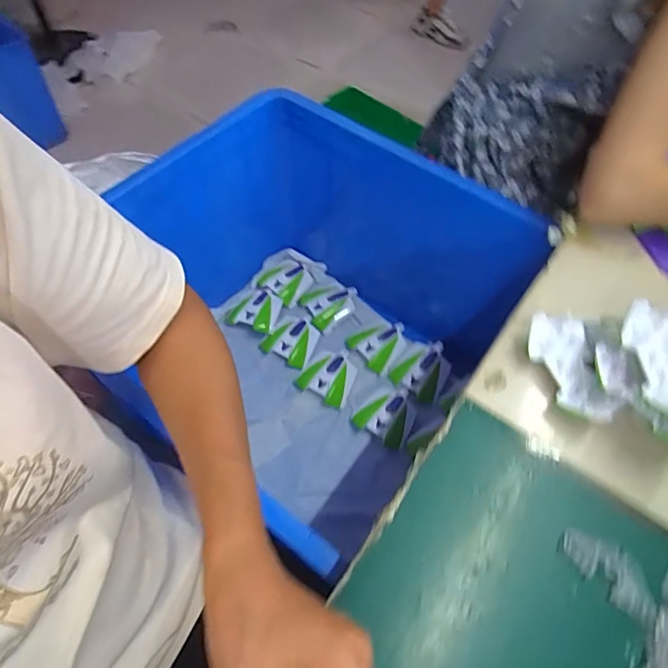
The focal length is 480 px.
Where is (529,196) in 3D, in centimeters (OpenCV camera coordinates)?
(27.7, -19.5, 68.3)

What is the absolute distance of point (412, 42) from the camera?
230.7 centimetres

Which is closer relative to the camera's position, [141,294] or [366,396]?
[141,294]

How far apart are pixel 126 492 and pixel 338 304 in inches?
24.41

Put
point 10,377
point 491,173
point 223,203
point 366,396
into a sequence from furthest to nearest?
point 223,203 > point 366,396 > point 491,173 > point 10,377

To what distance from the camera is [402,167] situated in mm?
699

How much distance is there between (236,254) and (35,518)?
789 millimetres

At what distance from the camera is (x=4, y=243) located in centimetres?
23.4

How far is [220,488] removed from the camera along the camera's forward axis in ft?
0.907

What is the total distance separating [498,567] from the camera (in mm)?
350

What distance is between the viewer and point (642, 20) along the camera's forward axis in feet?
1.572

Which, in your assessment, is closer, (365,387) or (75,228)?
(75,228)

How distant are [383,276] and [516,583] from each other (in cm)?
66.2

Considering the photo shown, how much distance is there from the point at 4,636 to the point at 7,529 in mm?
88

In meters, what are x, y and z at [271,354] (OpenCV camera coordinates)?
(-0.113, 0.037, 0.872)

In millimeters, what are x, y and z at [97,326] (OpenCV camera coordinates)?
(-151, -5, 308)

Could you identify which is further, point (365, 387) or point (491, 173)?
point (365, 387)

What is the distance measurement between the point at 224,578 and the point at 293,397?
0.597m

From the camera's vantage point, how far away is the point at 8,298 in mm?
253

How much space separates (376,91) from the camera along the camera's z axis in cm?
211.4

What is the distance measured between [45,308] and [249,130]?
2.013 feet

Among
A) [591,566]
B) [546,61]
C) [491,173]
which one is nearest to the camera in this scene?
[591,566]

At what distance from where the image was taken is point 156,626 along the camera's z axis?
388 mm
